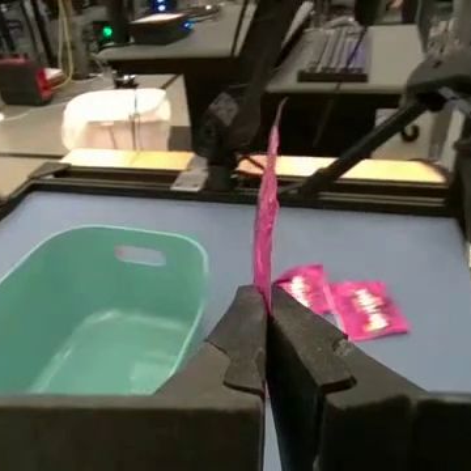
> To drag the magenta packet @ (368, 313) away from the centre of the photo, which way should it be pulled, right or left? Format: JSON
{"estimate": "right"}
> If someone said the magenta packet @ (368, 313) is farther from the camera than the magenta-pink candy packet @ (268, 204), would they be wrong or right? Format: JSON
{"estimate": "right"}
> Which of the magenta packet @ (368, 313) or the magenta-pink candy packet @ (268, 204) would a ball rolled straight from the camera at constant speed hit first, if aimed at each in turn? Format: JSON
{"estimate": "the magenta-pink candy packet"}
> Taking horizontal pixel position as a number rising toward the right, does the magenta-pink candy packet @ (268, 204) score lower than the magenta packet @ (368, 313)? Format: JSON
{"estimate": "yes"}
